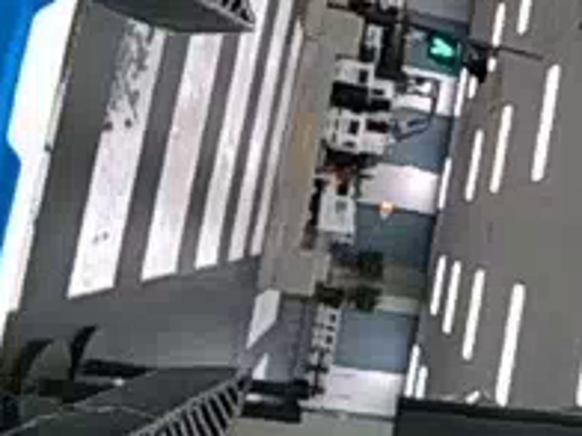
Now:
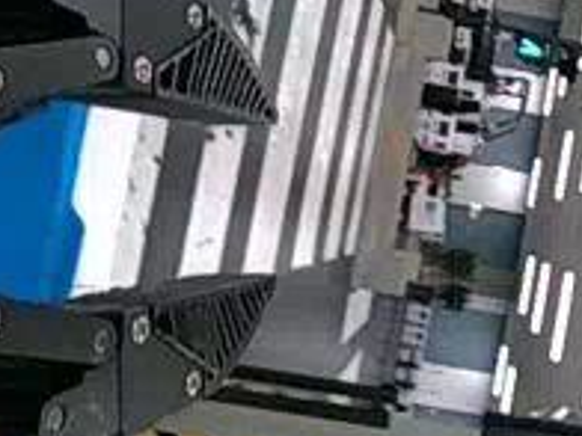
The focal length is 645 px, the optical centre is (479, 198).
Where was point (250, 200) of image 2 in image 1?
[151, 195]
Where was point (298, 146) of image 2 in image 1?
[202, 141]
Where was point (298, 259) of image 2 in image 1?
[202, 258]
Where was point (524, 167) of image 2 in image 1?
[434, 167]
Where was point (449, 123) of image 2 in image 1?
[360, 121]
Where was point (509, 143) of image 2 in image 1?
[420, 143]
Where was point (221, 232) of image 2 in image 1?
[119, 227]
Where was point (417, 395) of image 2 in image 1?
[326, 400]
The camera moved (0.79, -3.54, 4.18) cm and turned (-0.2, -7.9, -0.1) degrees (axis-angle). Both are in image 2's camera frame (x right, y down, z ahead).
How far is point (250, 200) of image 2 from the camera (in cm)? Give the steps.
In image 1: (151, 195)
Lens distortion: small
With the camera's turn undone = (151, 195) rotated by (0.2, 7.9, 0.1) degrees = (256, 193)
Parallax in y = 193 - 200 = -7 px, too small to triangulate
Depth ~ 294.7 cm
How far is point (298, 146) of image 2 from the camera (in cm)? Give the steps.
In image 1: (202, 141)
Lens distortion: small
With the camera's turn undone = (202, 141) rotated by (0.2, 7.9, 0.1) degrees = (302, 141)
Parallax in y = 141 - 146 = -5 px, too small to triangulate
Depth ~ 362.4 cm
